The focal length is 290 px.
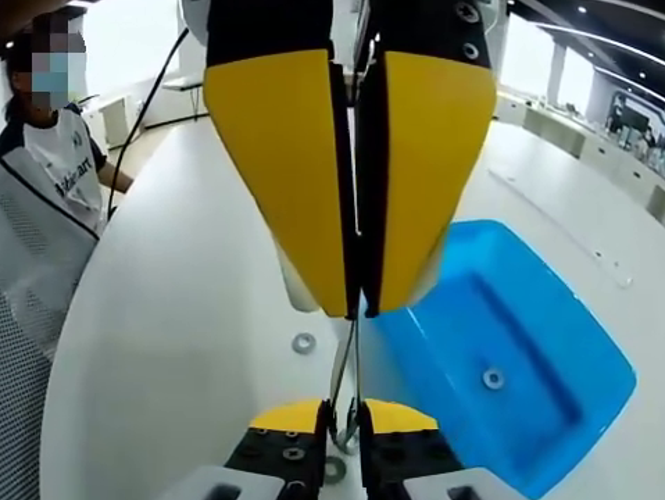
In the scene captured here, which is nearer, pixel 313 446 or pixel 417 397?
pixel 313 446

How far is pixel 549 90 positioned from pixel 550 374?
5.46 m

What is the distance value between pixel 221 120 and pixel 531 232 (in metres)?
0.36

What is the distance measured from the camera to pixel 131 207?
0.32 metres

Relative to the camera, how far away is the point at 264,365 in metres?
0.16

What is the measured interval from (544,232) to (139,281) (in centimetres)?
44.5

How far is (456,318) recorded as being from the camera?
0.19m

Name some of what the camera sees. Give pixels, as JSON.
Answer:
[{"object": "tweezers", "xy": [344, 364]}]

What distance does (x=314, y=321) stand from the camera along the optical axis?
19.3cm

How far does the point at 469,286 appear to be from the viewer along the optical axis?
0.22m

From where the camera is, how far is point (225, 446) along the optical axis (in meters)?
0.12

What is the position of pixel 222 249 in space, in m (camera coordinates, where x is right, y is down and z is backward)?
(-0.099, -0.002, -0.253)

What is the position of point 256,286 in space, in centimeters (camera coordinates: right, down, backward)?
(-5.8, 2.7, -21.7)

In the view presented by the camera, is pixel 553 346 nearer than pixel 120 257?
Yes

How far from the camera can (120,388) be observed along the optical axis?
0.14m

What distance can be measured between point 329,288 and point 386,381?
0.13 meters

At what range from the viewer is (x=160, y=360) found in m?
0.16
